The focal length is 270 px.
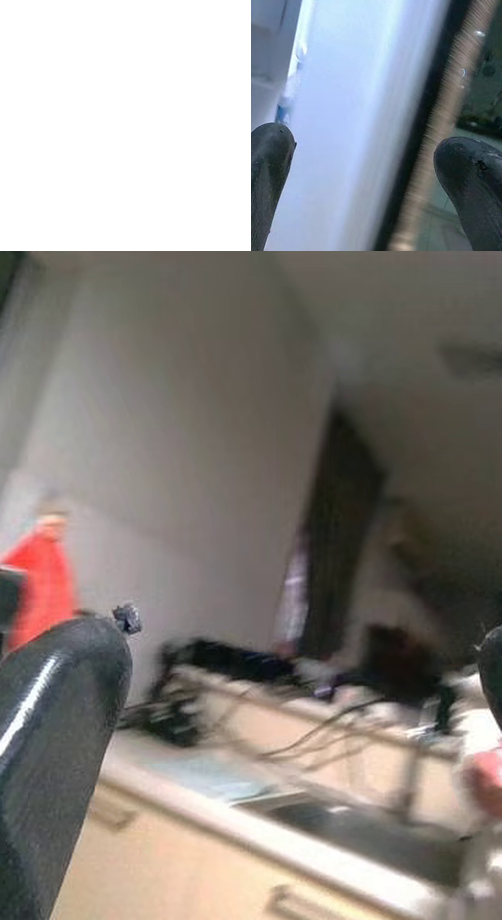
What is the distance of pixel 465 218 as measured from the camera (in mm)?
84

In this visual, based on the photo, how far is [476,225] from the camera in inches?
3.08

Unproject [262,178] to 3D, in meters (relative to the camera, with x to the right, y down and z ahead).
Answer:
(-0.029, 0.014, 0.068)

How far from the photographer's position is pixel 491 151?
0.08 meters

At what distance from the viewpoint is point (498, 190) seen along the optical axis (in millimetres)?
70

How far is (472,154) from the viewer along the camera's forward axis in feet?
0.27

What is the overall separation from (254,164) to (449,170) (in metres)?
0.06

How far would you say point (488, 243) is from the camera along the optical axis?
0.07 metres

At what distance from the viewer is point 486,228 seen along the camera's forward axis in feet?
0.24

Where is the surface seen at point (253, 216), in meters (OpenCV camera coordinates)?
(-0.029, 0.022, 0.063)

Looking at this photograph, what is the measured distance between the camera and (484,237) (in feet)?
0.24

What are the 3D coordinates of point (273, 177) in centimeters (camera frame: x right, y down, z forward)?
(-2.9, 1.5, 7.5)

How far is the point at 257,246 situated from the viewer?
6.7 centimetres
